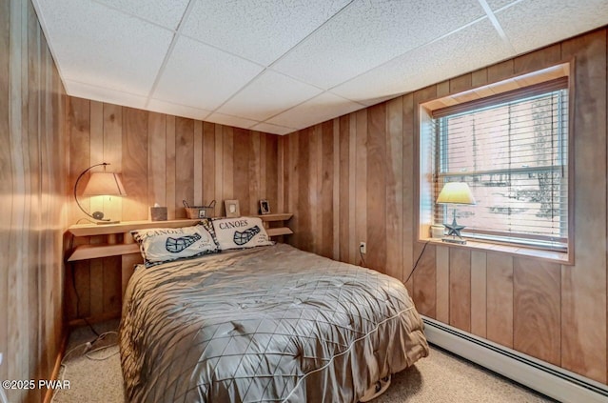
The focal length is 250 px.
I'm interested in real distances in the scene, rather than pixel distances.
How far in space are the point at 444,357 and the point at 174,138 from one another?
337 centimetres

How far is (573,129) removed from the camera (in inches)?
59.5

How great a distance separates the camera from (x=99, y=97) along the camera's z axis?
7.94ft

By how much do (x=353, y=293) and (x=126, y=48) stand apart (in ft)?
6.91

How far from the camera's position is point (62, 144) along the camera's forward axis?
78.8 inches

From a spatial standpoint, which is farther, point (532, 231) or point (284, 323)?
point (532, 231)

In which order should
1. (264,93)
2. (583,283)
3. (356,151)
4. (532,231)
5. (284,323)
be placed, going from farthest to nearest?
(356,151), (264,93), (532,231), (583,283), (284,323)

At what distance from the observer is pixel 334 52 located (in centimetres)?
165

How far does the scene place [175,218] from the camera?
294 cm

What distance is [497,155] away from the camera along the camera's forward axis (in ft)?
6.57

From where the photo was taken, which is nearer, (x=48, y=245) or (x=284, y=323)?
(x=284, y=323)

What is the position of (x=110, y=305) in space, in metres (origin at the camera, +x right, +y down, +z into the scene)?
(-1.96, 1.05, 2.58)

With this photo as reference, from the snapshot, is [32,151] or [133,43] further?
[133,43]

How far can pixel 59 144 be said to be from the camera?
1.89 m

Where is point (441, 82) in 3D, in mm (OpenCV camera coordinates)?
(1138, -988, 2101)

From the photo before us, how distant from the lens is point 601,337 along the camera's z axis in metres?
1.43

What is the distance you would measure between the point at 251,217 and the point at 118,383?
1.82 m

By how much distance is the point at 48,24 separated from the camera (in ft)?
4.54

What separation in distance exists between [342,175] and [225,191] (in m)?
1.52

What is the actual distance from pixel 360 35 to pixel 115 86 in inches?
80.6

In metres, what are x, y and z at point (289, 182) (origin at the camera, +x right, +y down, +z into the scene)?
(-0.21, -0.28, 3.71)

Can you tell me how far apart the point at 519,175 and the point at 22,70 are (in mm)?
2968

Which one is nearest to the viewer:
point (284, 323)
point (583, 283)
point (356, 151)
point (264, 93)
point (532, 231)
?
point (284, 323)
